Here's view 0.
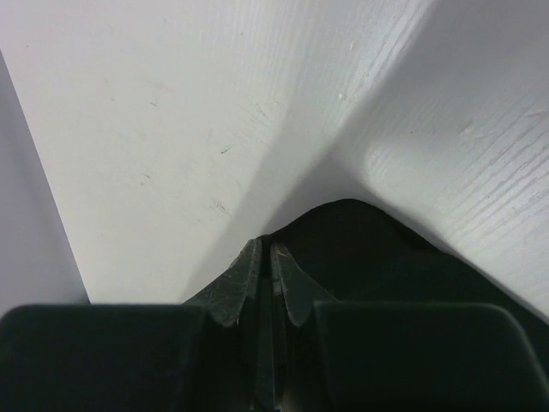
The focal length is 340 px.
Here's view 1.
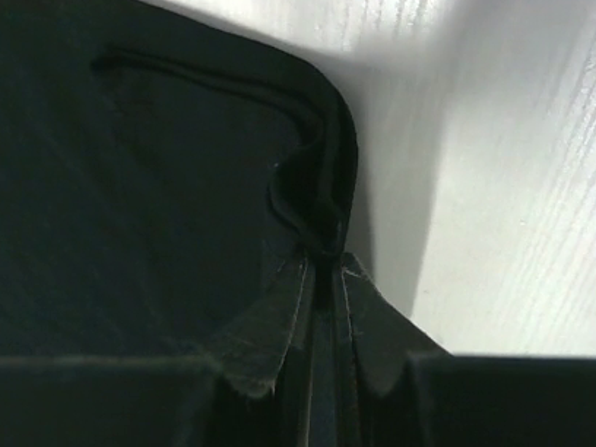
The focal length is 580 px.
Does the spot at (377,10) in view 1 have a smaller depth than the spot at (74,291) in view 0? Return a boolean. true
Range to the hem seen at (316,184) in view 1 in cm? 17.9 cm
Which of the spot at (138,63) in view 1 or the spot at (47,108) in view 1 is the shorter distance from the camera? the spot at (138,63) in view 1
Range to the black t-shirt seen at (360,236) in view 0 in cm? 16.3 cm
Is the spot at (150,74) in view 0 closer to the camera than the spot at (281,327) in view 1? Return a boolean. false
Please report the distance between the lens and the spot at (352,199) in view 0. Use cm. 18.9 cm
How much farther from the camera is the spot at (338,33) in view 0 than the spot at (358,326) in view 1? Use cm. 4.9 cm
